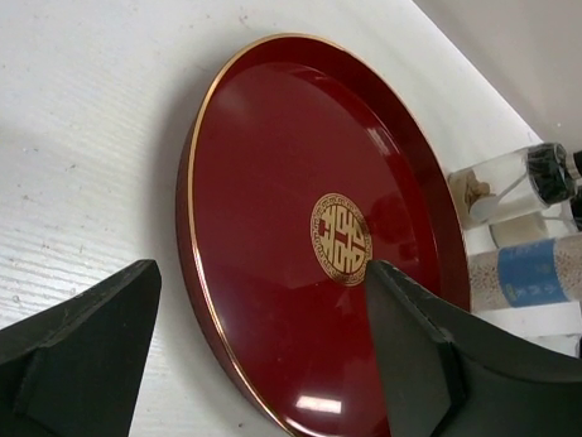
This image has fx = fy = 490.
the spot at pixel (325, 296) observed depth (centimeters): 33.8
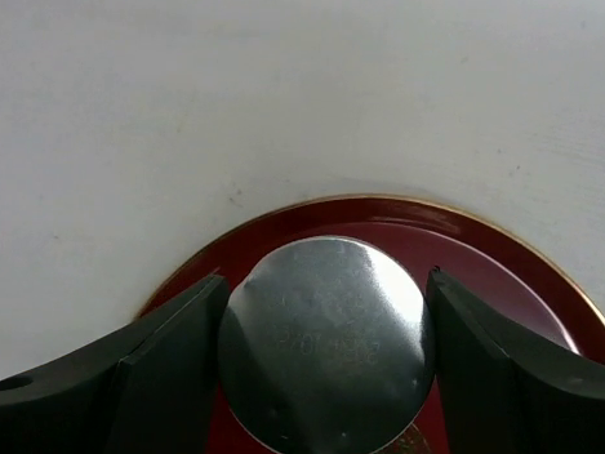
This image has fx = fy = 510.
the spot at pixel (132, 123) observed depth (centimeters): 34.2
